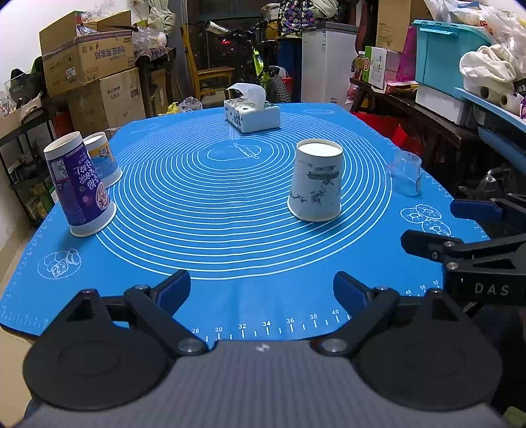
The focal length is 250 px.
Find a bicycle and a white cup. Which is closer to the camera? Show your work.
Bicycle: pixel (260, 73), depth ≈ 122.6 cm
White cup: pixel (315, 195), depth ≈ 26.8 cm
Comparison: 26.8 < 122.6
Closer to the camera: white cup
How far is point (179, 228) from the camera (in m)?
0.283
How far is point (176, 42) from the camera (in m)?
1.726
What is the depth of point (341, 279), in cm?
12.7
